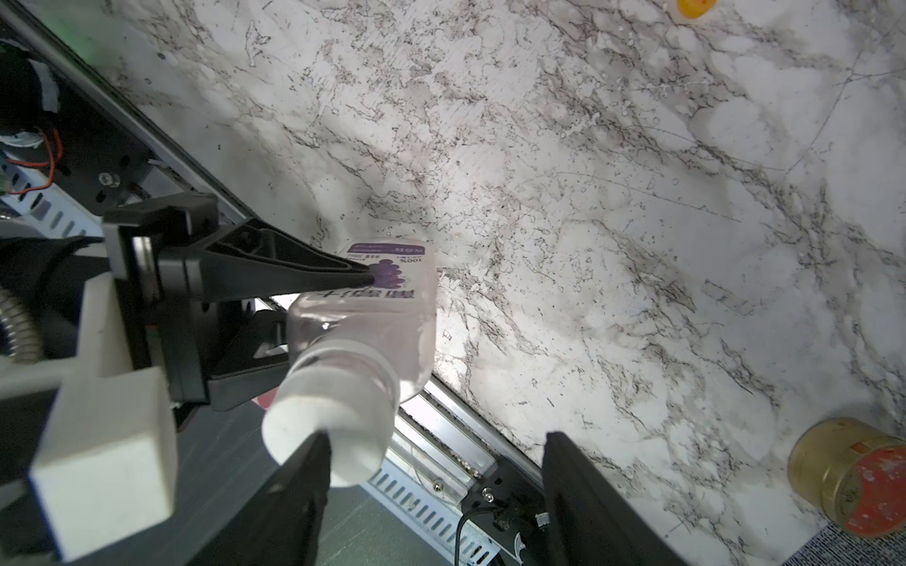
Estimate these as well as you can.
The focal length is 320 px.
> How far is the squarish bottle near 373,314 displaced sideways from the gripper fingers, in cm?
left by 3.5
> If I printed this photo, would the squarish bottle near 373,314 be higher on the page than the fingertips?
yes
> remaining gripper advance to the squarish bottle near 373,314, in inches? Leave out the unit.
2.8
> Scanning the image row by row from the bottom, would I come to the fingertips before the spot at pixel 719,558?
no
